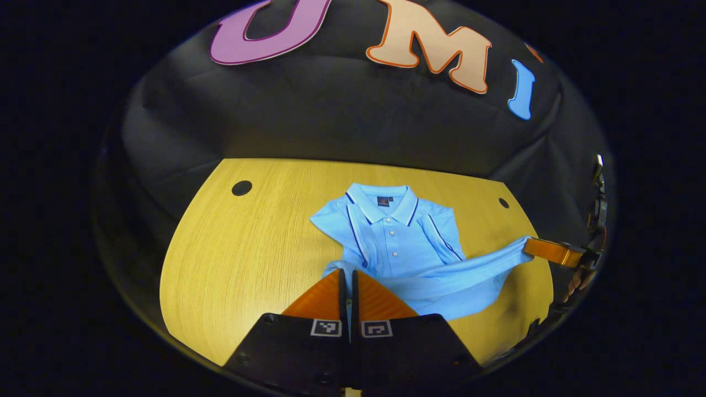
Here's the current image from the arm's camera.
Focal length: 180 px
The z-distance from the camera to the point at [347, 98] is 0.312 m.
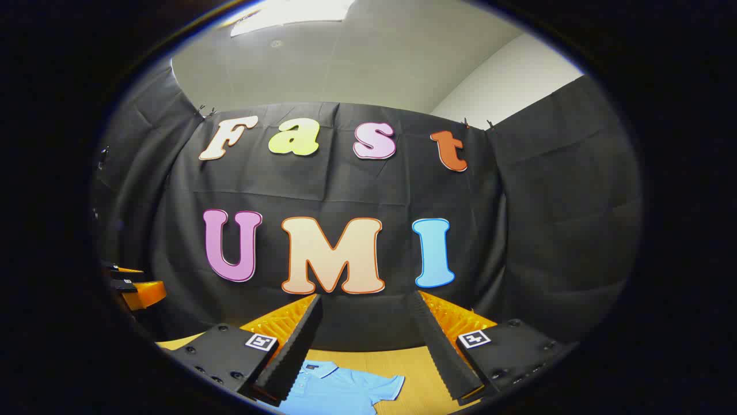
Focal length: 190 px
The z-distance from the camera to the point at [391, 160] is 0.809 m.
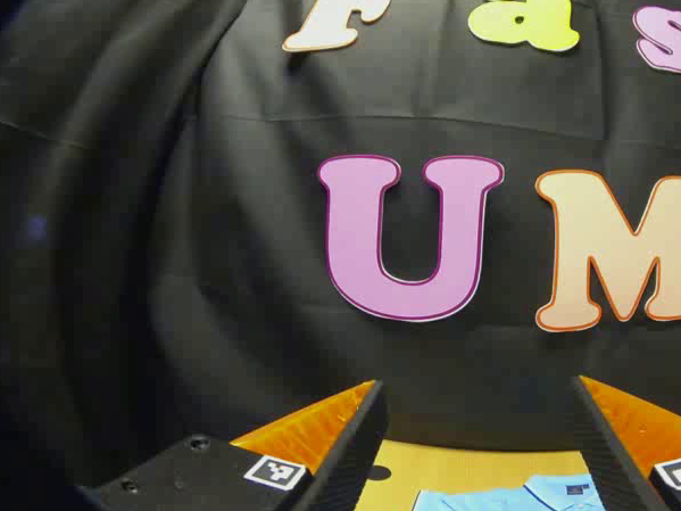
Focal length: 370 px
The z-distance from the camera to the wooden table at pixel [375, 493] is 0.486 m.
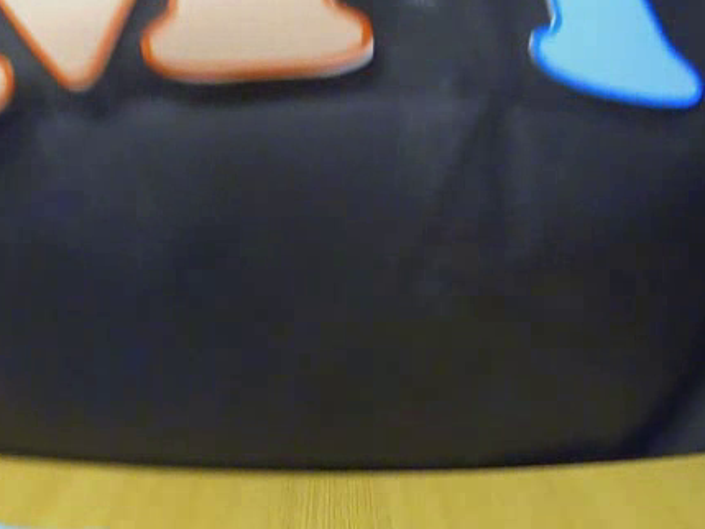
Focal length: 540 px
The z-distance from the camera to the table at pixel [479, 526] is 0.337 m.
